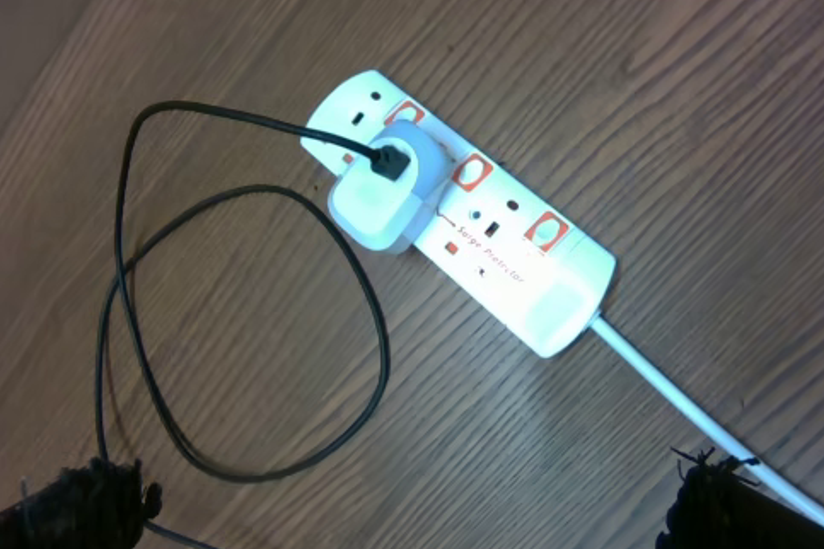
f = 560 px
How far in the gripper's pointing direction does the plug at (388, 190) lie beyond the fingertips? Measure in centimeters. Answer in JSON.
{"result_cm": 21.3}
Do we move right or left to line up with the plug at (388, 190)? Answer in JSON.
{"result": "left"}
